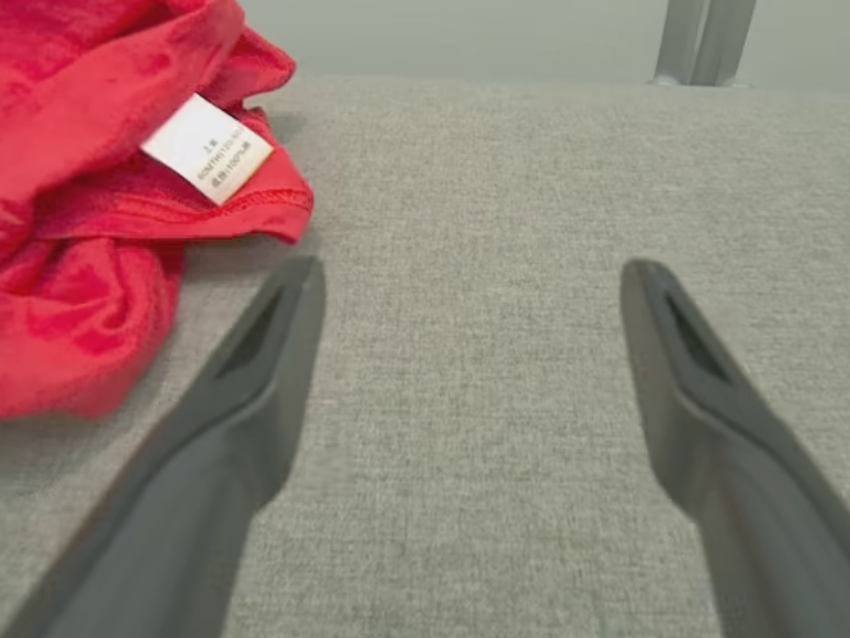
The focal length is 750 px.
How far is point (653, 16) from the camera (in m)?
0.649
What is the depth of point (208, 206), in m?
0.237
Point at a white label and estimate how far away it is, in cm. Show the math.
Position in the image: (203, 142)
Opposite edges: (170, 120), (249, 178)
Span in pixels = sqrt((249 - 170)^2 + (178 - 120)^2) = 98 px
Physical span: about 3.0 cm
Depth = focal length * physical span / span in pixels = 750 * 3.0 / 98 = 23.0 cm
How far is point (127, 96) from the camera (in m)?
0.229
